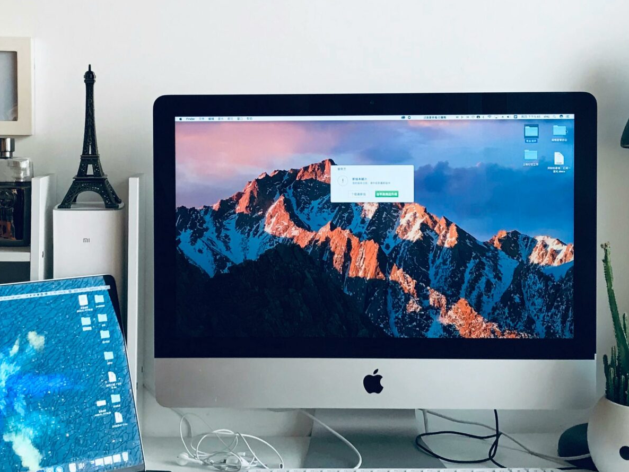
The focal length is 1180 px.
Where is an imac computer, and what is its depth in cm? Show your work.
Pixel: (377, 253)
Endpoints: (158, 253), (593, 248)
Span in the image = sqrt((593 - 158)^2 + (253 - 248)^2) = 435 px
Real span ≈ 49.0 cm
Distance from the camera = focal length * real span / span in the image = 1180 * 49.0 / 435 = 132.9 cm
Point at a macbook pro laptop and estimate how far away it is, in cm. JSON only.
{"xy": [1, 448], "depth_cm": 119.4}
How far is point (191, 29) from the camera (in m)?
1.49
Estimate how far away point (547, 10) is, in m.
1.50
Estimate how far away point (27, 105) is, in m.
1.47
